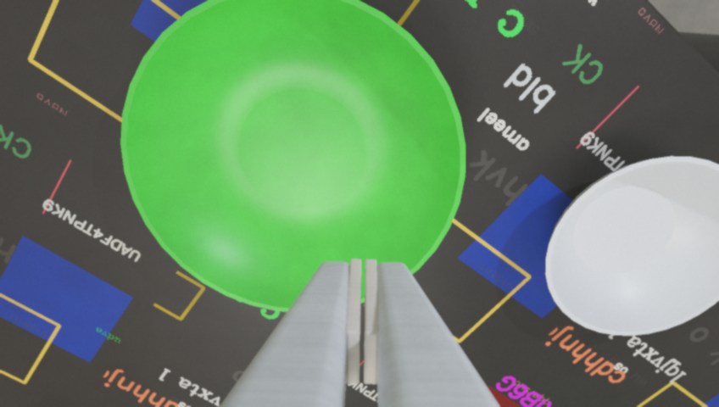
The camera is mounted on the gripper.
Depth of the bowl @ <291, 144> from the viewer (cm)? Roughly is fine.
Approx. 28 cm.
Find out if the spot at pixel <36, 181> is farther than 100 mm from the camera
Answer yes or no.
Yes.
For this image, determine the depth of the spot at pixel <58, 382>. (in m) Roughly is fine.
Approx. 0.37 m.
